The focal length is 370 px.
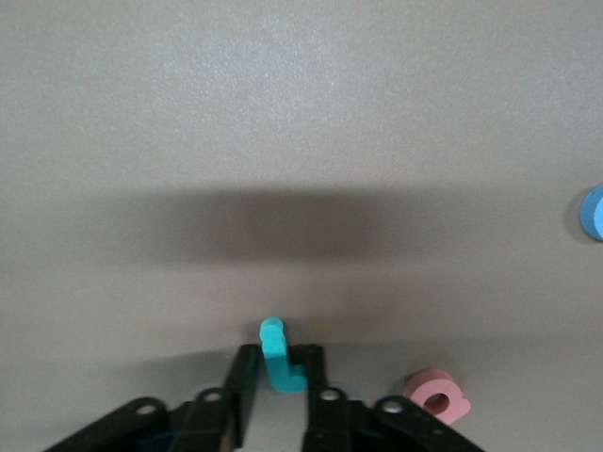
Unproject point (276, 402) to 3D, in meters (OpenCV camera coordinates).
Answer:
(-0.012, 0.075, 0.159)

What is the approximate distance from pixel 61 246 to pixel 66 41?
2.92 inches

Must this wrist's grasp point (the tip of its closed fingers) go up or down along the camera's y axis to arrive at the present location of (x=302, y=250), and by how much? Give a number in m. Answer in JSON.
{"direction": "up", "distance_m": 0.054}

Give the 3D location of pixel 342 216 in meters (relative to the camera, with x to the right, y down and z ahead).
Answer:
(0.015, -0.006, 0.144)

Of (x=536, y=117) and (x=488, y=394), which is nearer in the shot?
(x=536, y=117)

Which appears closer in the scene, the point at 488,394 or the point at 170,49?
the point at 170,49

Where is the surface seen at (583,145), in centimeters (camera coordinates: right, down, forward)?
(11.1, -3.4, 14.3)

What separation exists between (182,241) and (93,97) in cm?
6.1

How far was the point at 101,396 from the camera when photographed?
0.154 metres

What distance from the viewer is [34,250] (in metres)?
0.140

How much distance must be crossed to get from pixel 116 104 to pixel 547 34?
160mm

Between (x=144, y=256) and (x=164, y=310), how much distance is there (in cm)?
2.3

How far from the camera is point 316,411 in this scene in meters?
0.109

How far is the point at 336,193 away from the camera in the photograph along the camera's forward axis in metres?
0.142

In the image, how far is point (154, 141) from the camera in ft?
0.441

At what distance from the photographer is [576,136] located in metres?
0.142

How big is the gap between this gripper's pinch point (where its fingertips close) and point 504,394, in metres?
0.102

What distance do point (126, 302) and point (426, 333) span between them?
0.411 feet

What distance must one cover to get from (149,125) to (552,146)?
0.509ft

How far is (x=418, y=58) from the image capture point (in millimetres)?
133

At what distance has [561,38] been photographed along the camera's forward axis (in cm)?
13.5

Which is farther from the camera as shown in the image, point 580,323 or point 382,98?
point 580,323

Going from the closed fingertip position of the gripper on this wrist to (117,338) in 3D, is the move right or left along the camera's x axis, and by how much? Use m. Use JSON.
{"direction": "left", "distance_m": 0.067}

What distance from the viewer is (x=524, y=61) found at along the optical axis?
0.445ft

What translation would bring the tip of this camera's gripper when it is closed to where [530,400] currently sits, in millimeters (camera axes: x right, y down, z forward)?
(114, 16, 1)
